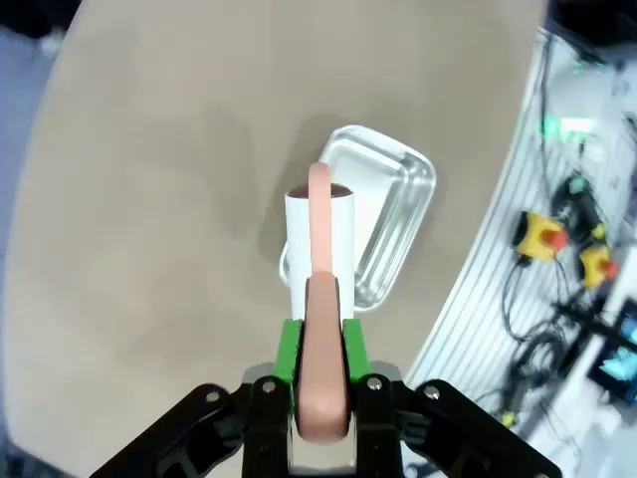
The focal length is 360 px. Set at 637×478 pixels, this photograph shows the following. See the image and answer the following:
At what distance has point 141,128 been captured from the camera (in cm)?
36.3

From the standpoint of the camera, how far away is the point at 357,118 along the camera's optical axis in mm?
401

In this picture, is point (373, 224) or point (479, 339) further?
point (479, 339)

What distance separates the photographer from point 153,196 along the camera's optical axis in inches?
15.07

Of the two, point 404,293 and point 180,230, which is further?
point 404,293

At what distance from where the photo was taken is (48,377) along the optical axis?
0.404m

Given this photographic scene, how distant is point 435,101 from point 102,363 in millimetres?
557

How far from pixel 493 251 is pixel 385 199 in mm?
338

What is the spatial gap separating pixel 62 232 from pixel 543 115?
2.726 ft

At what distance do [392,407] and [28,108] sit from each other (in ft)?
4.912

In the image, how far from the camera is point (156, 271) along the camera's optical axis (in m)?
0.402

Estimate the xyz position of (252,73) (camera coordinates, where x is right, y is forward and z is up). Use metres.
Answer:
(-0.073, 0.369, 0.191)

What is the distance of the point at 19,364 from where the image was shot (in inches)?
15.41

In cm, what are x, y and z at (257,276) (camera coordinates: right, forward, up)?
(-7.2, 42.4, -3.8)

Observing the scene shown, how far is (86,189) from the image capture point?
1.199 ft

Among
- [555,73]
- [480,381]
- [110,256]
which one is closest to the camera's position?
[110,256]

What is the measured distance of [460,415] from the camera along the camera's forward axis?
0.308 feet

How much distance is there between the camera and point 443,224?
0.449m

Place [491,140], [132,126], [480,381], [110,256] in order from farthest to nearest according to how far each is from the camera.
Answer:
[480,381] > [491,140] > [110,256] > [132,126]

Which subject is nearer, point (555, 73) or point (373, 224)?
point (373, 224)

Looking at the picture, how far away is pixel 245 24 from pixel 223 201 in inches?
8.18

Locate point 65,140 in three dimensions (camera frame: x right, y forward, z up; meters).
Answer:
(-0.302, 0.347, 0.124)

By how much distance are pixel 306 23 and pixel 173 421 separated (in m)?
0.411
